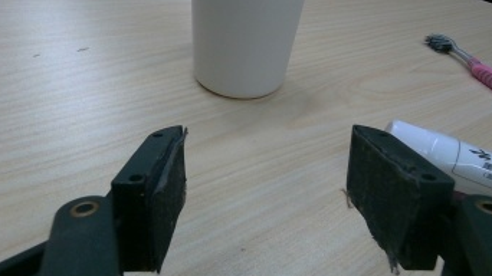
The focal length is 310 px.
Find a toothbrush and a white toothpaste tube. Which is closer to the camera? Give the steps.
Toothbrush: pixel (439, 42), depth ~ 32.1 cm
White toothpaste tube: pixel (488, 174), depth ~ 14.0 cm
Depths: 14.0 < 32.1
Closer: white toothpaste tube
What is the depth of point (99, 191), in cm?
14.1
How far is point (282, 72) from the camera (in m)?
0.21
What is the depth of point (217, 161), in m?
0.16
